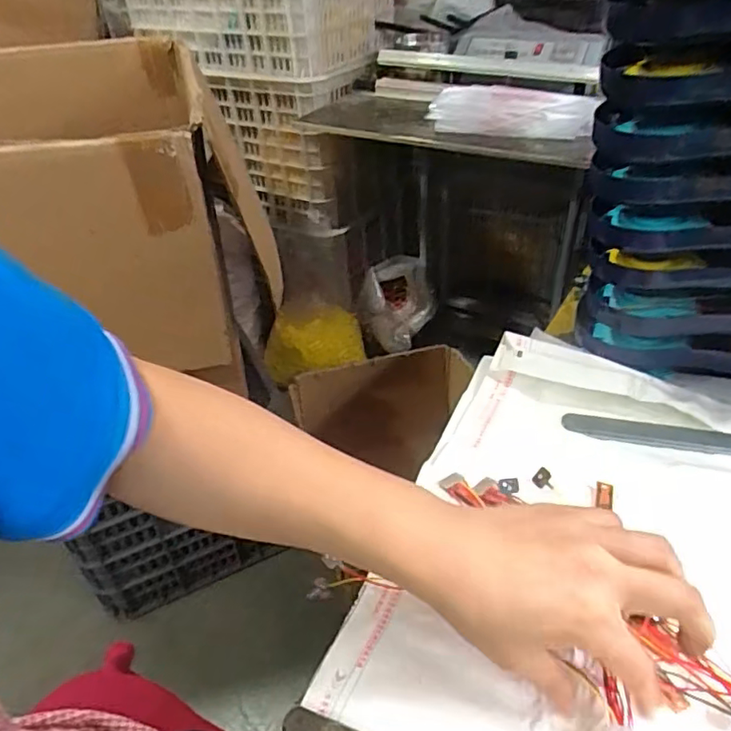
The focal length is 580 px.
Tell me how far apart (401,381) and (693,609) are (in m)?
1.108

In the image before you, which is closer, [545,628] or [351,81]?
[545,628]

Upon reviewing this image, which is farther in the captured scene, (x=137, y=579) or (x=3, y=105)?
(x=3, y=105)

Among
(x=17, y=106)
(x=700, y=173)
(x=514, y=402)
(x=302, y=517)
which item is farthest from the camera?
(x=17, y=106)

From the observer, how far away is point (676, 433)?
0.458 m

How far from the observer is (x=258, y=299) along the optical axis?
1.675 metres

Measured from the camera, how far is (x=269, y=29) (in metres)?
1.283

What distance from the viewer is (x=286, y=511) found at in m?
0.290

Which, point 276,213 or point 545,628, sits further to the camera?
point 276,213

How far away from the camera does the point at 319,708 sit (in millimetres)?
316

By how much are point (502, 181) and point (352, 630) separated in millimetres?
1563

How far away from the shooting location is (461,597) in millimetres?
272

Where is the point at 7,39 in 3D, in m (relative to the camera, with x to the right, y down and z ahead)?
(-0.771, -0.702, 1.247)

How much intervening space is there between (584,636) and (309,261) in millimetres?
1619

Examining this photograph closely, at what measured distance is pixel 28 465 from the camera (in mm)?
204

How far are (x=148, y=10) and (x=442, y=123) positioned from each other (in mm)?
752

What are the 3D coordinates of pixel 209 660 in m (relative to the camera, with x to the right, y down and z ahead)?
(-0.292, 0.553, 1.087)

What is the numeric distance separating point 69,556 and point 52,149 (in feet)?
2.283

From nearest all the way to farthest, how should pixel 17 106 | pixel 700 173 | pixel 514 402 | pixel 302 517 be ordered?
pixel 302 517, pixel 700 173, pixel 514 402, pixel 17 106

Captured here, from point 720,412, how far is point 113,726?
49.8 centimetres

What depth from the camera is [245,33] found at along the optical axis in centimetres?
131.4

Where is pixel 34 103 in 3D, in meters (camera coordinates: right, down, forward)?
(-0.821, -0.651, 1.438)

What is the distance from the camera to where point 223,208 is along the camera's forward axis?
1.562 m
